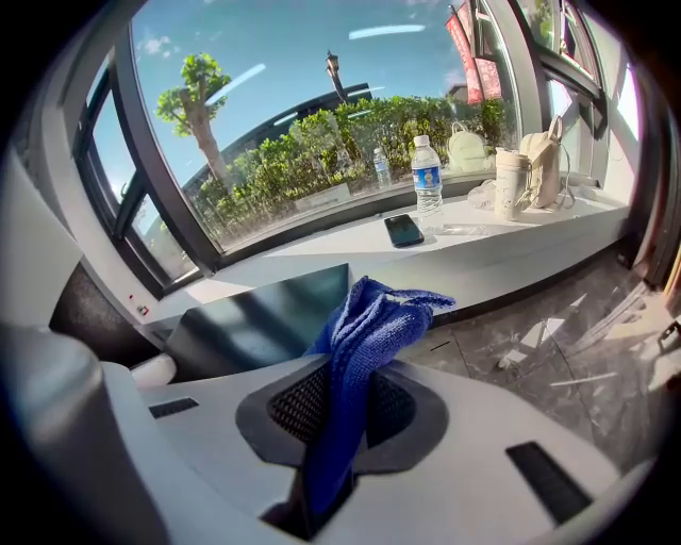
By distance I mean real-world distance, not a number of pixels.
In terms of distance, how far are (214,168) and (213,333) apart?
0.755 m

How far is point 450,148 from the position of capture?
1.788ft

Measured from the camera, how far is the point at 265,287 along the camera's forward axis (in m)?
0.247

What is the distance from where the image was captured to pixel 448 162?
23.09 inches

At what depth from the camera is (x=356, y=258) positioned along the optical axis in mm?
411

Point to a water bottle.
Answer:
(426, 176)

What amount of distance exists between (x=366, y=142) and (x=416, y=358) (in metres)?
0.844

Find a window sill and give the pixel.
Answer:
(448, 240)

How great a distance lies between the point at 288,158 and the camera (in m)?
0.541

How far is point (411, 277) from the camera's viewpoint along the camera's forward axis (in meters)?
0.396

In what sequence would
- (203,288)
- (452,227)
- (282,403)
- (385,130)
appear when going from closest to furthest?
(282,403) < (452,227) < (385,130) < (203,288)

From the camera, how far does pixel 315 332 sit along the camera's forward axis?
0.156 m

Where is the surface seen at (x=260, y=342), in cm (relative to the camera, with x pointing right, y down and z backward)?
(-10.1, 7.7, -16.7)

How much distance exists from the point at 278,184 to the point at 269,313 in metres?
0.628

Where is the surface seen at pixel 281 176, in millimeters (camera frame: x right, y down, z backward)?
(-271, -417, -583)

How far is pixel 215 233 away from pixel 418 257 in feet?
3.140

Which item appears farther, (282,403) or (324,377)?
(324,377)

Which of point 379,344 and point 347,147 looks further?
point 347,147

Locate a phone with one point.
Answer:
(404, 230)

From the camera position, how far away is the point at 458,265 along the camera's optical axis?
369 mm

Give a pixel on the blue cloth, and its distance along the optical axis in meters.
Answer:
(356, 362), 0.085 meters
